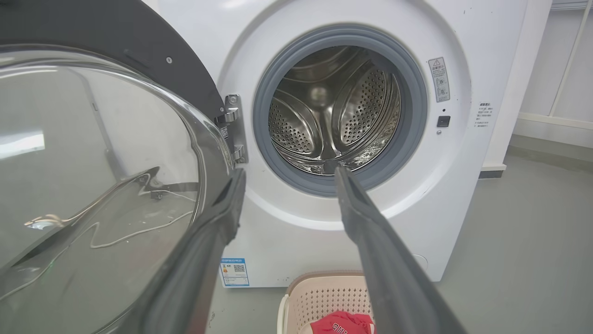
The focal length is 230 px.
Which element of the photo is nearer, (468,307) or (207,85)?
(207,85)

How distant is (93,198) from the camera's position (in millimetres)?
229

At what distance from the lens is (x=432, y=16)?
0.360 meters

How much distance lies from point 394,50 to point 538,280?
2.623 feet

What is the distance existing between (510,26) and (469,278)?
0.659m

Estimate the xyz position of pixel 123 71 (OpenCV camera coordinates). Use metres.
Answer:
(-0.166, -0.087, 0.218)

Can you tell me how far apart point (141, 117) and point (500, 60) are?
550 millimetres

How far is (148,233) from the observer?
0.284 metres

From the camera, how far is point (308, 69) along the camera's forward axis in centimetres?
73.2

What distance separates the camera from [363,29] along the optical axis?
37.7 cm

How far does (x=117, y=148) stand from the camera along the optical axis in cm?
23.7

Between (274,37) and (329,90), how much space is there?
16.89 inches

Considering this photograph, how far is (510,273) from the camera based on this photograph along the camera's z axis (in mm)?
651

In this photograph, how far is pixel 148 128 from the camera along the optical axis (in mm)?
247

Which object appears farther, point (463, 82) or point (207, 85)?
point (463, 82)

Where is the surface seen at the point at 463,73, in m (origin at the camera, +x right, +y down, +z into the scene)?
(0.302, -0.157, 0.397)

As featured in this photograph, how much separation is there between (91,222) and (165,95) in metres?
0.151

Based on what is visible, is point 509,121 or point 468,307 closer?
point 468,307

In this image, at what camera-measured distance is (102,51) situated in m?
0.219

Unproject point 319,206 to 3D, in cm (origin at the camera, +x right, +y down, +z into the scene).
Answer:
(5.9, 10.6, 52.8)

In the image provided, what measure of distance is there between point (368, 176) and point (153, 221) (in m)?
0.405

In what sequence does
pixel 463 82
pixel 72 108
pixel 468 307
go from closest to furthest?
pixel 72 108 → pixel 463 82 → pixel 468 307

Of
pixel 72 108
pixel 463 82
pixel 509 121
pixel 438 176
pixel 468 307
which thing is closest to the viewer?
pixel 72 108
